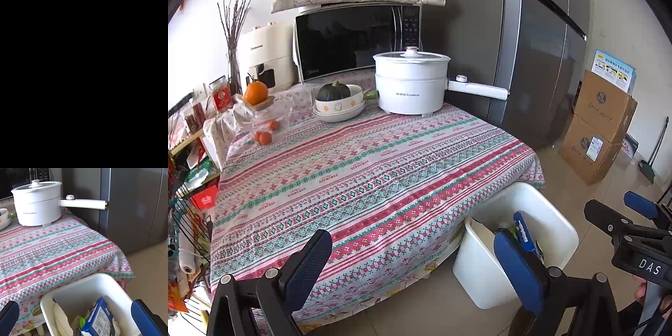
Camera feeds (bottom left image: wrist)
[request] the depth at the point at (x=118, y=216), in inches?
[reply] 24.6 inches
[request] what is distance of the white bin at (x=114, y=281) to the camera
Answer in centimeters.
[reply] 36.9 centimeters
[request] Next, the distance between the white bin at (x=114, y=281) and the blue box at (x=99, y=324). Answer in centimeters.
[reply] 13.4 centimeters
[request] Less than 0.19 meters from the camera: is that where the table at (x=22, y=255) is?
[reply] no
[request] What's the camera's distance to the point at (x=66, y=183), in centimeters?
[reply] 89.3 centimeters
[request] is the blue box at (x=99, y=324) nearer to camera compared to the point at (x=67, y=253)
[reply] yes
